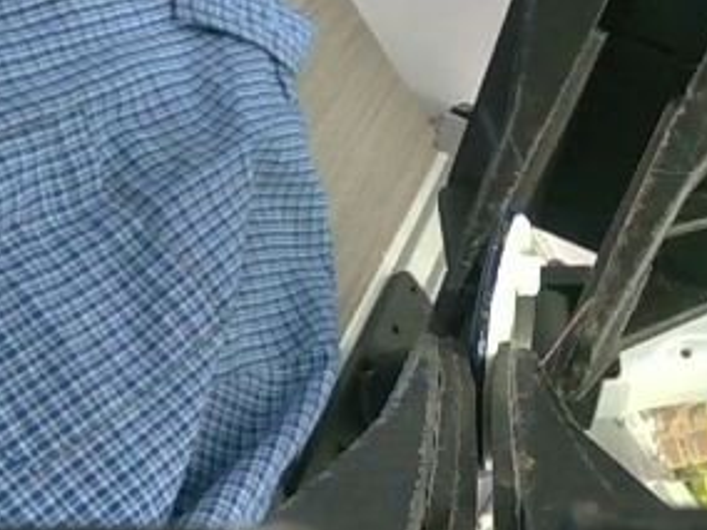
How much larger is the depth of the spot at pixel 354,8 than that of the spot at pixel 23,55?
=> ~266 millimetres
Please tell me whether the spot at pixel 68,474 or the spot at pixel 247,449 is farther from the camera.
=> the spot at pixel 247,449
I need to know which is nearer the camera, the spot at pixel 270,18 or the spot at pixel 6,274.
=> the spot at pixel 6,274
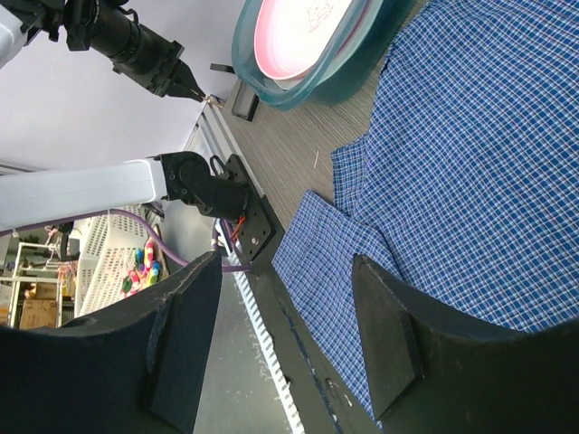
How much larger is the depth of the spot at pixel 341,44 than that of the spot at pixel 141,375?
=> ~291 millimetres
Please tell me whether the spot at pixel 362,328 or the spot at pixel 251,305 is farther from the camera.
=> the spot at pixel 251,305
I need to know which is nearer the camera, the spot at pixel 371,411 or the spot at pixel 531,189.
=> the spot at pixel 531,189
